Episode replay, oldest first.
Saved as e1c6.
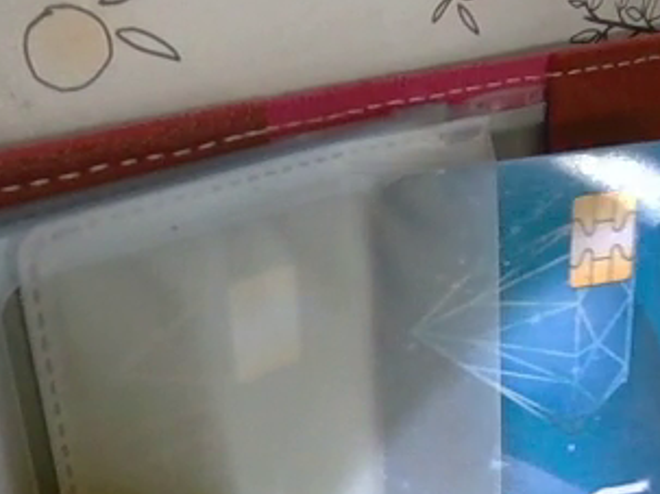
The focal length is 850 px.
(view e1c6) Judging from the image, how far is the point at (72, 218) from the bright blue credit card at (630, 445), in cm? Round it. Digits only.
8
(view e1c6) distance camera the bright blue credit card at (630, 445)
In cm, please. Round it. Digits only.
11
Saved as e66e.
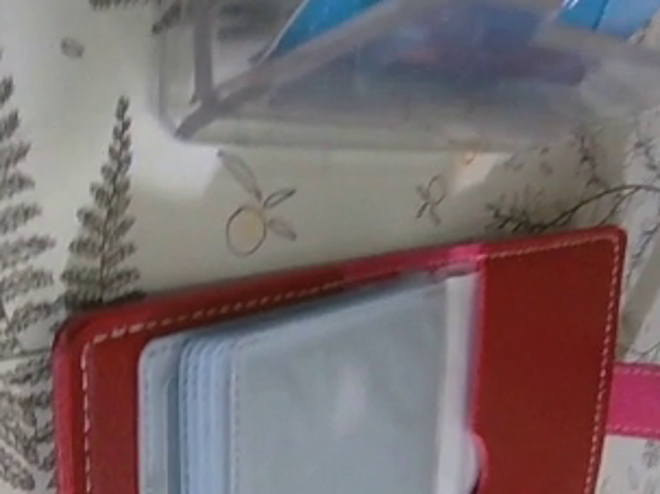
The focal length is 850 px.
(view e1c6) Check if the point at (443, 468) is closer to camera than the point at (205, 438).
no
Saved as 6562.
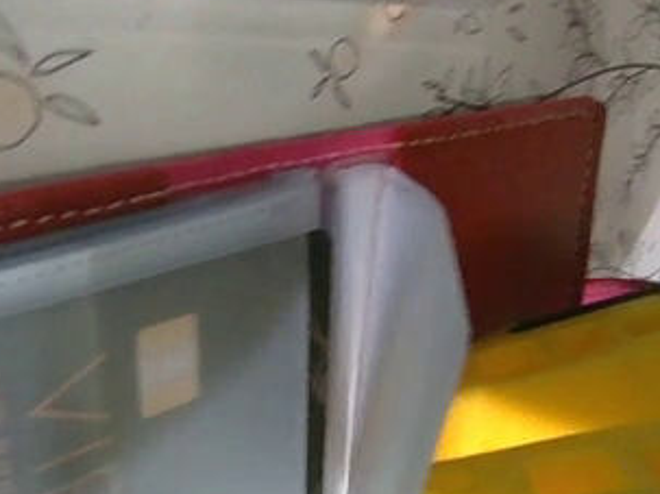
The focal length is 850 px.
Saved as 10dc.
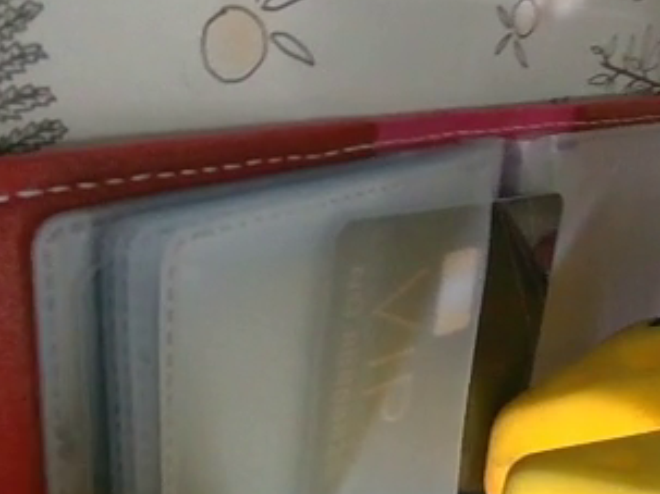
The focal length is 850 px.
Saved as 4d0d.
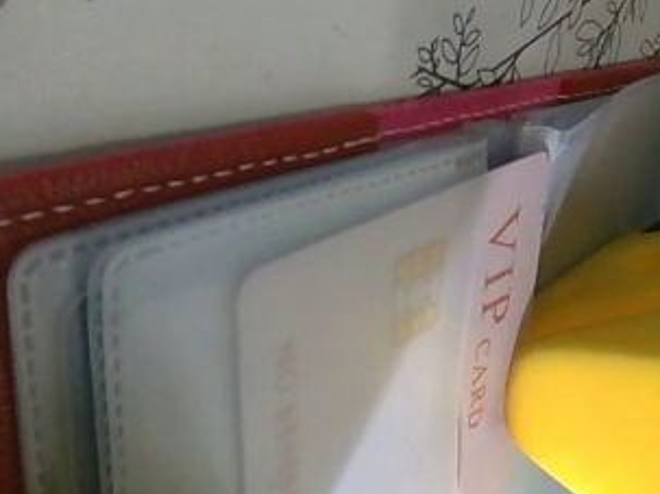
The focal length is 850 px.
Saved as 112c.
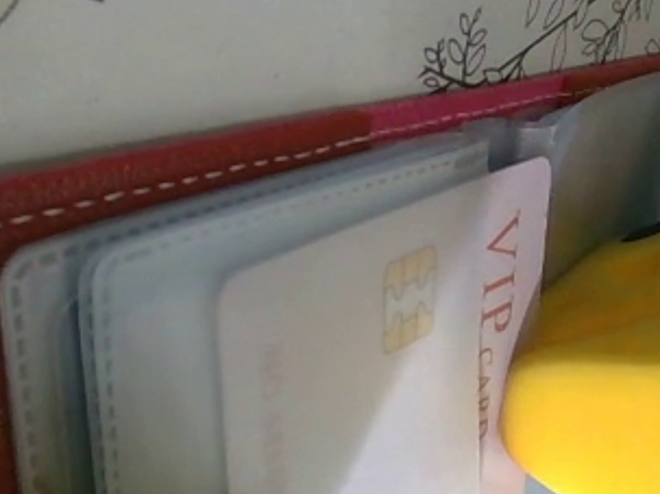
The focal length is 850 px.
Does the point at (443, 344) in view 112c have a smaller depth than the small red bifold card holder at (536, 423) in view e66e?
yes
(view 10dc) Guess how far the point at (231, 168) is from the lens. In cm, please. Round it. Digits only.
9
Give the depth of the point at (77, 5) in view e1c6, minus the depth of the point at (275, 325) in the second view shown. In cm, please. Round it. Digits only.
-5
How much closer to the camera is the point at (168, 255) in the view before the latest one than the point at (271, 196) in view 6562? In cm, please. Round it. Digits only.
3
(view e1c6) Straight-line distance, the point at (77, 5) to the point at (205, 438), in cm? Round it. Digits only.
4
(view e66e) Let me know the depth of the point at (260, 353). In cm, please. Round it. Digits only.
12
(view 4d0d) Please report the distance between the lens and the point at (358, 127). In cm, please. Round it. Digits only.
9
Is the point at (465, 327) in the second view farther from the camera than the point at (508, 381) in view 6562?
yes
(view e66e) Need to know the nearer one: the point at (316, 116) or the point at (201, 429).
point at (201, 429)
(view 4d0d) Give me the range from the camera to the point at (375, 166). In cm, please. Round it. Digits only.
9
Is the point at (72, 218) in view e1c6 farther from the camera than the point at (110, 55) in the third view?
no
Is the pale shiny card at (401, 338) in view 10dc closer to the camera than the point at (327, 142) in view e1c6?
no
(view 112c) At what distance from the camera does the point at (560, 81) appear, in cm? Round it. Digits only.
13
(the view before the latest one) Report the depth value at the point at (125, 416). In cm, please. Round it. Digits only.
7
